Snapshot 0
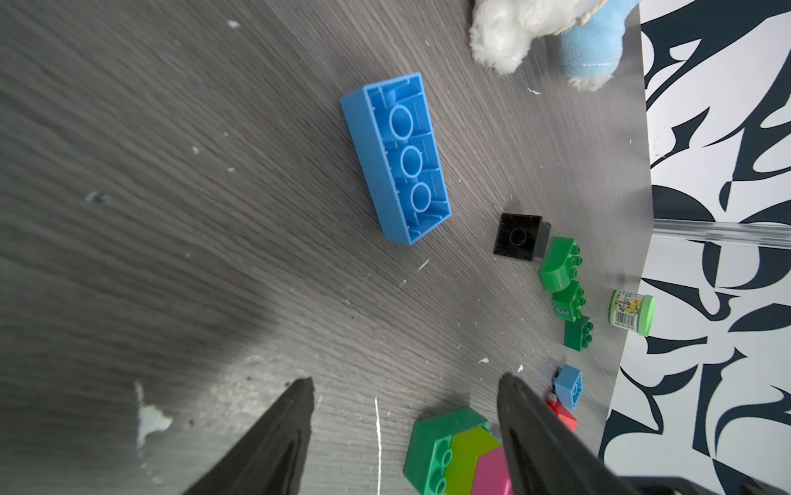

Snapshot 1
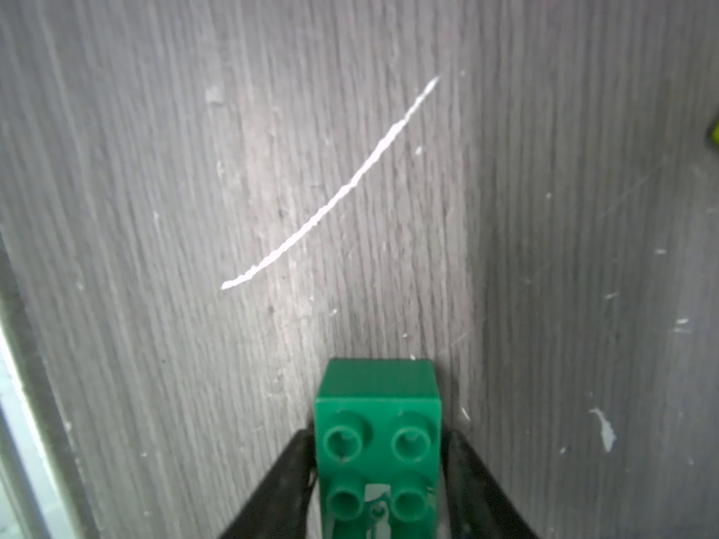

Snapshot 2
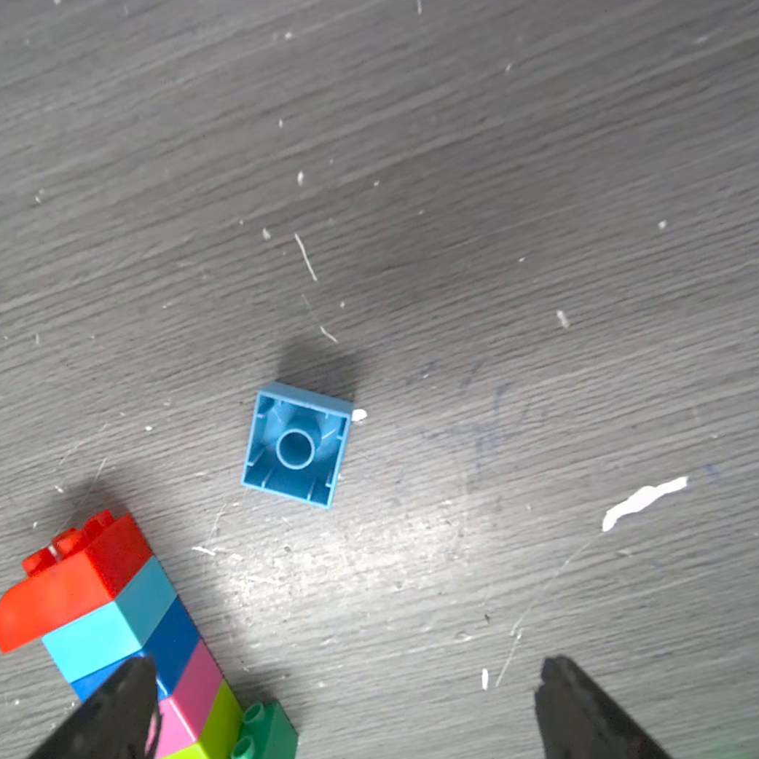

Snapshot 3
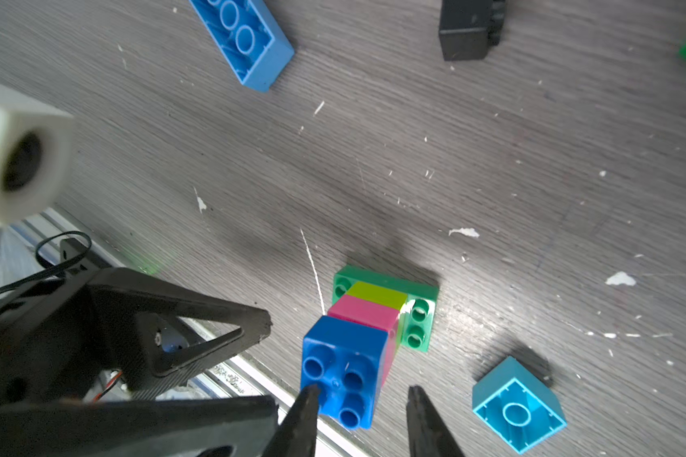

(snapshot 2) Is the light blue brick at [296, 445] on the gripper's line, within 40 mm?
Yes.
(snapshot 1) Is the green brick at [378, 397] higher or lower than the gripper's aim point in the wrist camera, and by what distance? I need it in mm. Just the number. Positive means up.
29
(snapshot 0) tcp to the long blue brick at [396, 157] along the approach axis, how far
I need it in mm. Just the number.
59
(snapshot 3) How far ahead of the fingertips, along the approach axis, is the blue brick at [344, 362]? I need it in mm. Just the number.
17
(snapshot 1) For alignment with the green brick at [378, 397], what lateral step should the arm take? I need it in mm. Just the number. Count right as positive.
-2
